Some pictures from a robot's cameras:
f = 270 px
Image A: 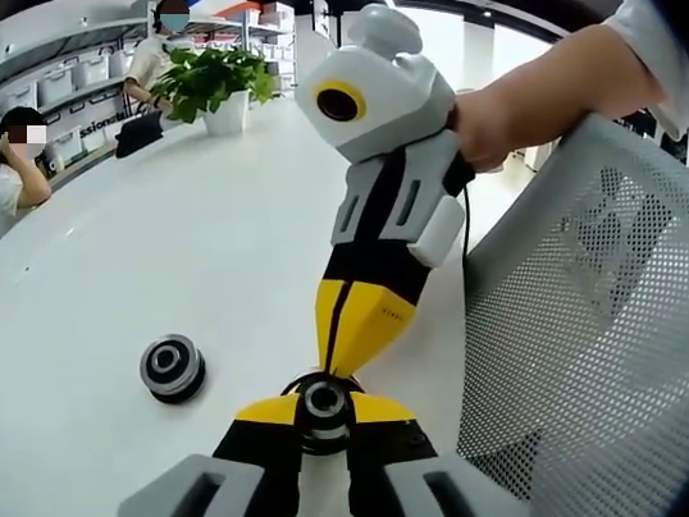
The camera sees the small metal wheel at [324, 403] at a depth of twelve centimetres.
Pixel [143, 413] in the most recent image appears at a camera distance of eleven centimetres.
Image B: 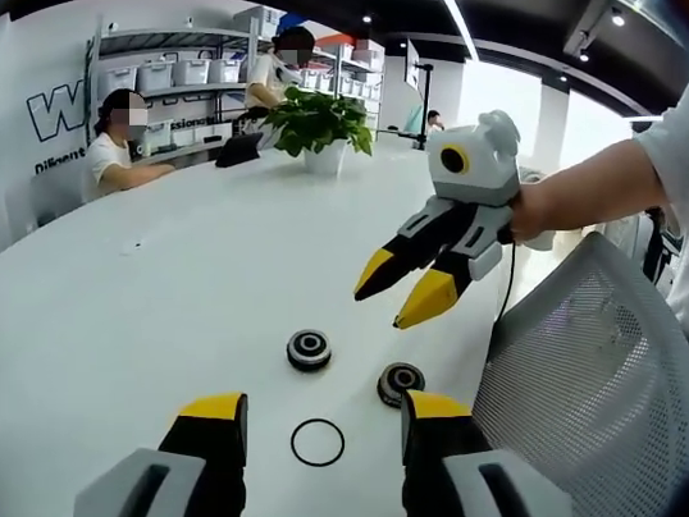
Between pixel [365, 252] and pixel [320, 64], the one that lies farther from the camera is pixel [320, 64].
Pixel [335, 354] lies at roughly twenty-seven centimetres from the camera.
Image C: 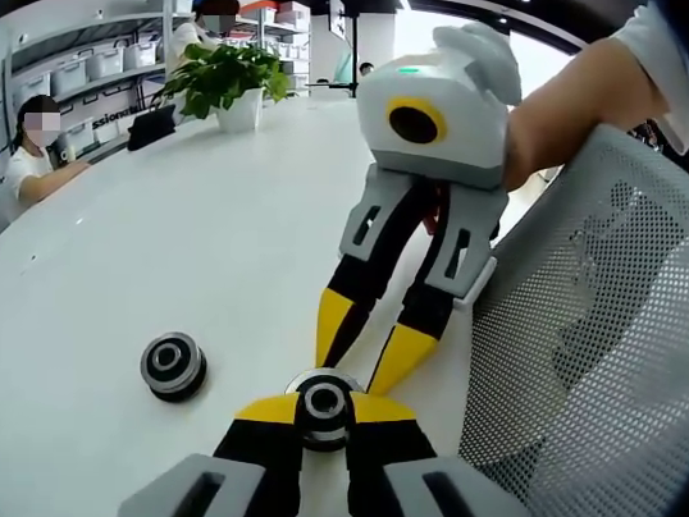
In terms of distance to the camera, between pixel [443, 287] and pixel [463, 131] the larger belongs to pixel [443, 287].
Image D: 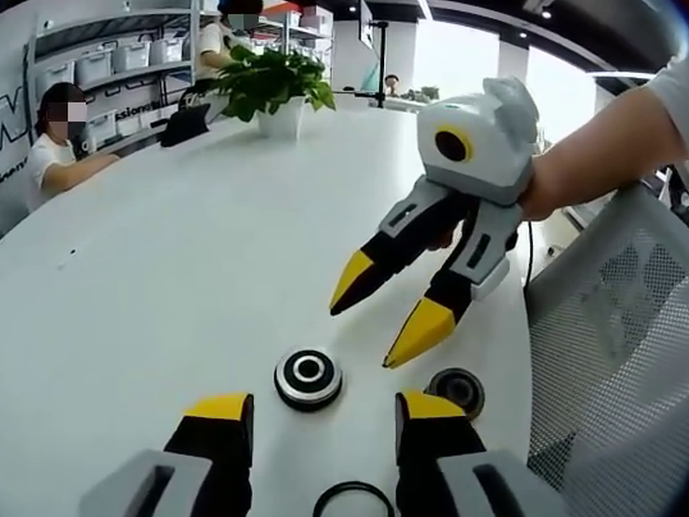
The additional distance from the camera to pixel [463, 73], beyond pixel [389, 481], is three hundred thirty-five centimetres.
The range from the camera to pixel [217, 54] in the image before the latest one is fifty-three centimetres.
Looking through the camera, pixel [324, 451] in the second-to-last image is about eleven centimetres away.
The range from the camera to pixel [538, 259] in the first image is seventeen centimetres.
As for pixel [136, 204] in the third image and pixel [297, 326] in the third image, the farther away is pixel [136, 204] in the third image.
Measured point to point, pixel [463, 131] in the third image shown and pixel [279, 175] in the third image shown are thirty-three centimetres apart.
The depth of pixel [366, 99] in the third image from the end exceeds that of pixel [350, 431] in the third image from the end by three hundred thirty-nine centimetres.
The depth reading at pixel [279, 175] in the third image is thirty-nine centimetres.
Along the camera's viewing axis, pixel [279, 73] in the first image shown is three hundred fourteen centimetres out.
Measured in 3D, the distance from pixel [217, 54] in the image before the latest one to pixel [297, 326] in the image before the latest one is seventy-eight centimetres.
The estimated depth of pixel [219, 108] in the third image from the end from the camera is two hundred thirty-four centimetres.
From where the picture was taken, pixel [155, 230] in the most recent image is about thirty-two centimetres away.
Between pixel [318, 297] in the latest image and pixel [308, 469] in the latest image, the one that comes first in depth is pixel [308, 469] in the latest image.
